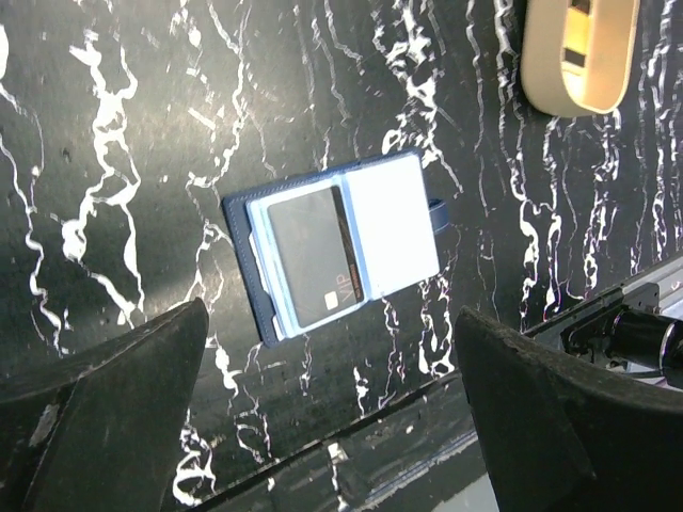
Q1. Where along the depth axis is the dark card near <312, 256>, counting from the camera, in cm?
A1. Looks like 27.7 cm.

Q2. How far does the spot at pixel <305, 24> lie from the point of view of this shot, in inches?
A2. Close to 10.5 in.

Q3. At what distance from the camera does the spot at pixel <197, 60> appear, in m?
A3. Around 0.238 m.

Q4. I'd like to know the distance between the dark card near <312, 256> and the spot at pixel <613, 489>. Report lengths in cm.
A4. Estimated: 22.2 cm.

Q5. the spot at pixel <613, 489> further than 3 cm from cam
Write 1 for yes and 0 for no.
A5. 1

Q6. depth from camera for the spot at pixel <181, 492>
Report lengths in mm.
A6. Approximately 266 mm.

